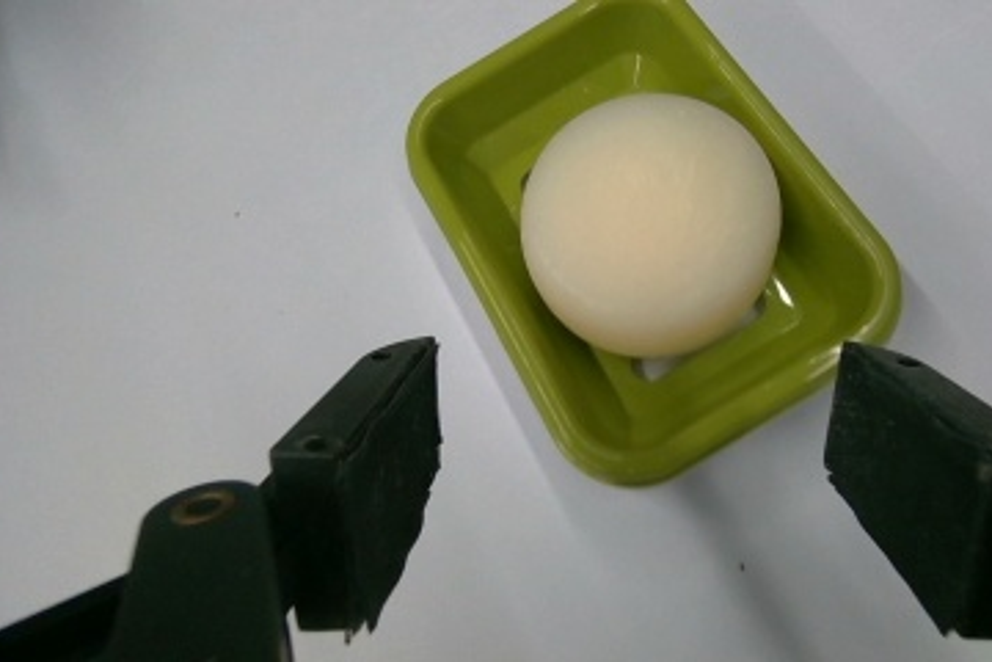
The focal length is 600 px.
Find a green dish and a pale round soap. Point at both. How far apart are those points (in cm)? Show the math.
Green dish: pixel (852, 282), depth ≈ 15.1 cm
Pale round soap: pixel (651, 219), depth ≈ 14.1 cm
Gap across the image ≈ 5.4 cm
Depth gap = 15.1 − 14.1 = 1.0 cm
Straight-line distance = √(gap across the image² + depth gap²) = √(5.4² + 1.0²) = 5.5 cm
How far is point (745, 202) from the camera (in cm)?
14.1
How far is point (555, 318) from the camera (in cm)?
16.9
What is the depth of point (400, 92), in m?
0.224
